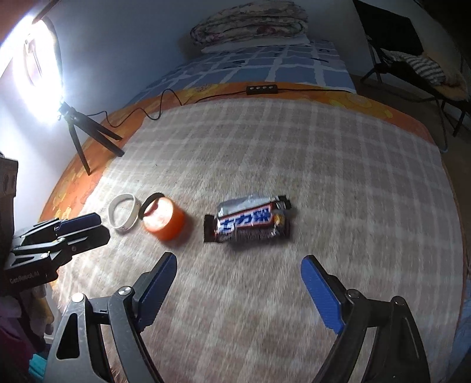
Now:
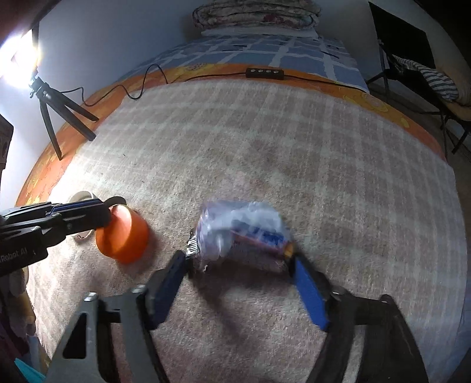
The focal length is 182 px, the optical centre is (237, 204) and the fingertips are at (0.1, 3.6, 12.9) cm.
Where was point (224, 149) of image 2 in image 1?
[235, 154]
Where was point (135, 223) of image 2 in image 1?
[175, 208]
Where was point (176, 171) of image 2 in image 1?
[201, 172]
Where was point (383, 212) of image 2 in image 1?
[360, 186]
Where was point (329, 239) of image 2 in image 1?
[315, 207]
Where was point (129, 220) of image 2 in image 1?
[170, 207]
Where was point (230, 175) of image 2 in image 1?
[241, 171]
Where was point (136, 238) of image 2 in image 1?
[174, 221]
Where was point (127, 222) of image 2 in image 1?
[169, 209]
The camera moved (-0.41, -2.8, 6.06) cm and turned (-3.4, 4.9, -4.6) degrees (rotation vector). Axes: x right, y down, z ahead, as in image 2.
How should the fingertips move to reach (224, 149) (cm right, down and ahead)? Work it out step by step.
Match in image 1: (235, 154)
Lens distortion: small
Corrected for the turn = (235, 154) rotated by (3.4, -4.9, 4.6) degrees = (224, 141)
Shift in y = 141 - 149 = -8 px, too small to triangulate
Depth by eye ≈ 17.4 cm
Right of the camera ≈ -1.2 cm
Down from the camera ≈ -5.5 cm
Offset = (right, down, depth) - fingertips = (-1.2, -5.5, 17.4) - (0.1, 3.6, 12.9) = (-1.3, -9.1, 4.5) cm
Between the fingers? no
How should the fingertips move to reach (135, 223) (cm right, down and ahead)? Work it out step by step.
Match in image 1: (175, 208)
Lens distortion: too large to triangulate
Depth by eye ≈ 12.3 cm
Right of the camera ≈ -7.8 cm
Down from the camera ≈ 1.4 cm
Offset = (right, down, depth) - fingertips = (-7.8, 1.4, 12.3) - (0.1, 3.6, 12.9) = (-7.9, -2.2, -0.6) cm
Between the fingers? no
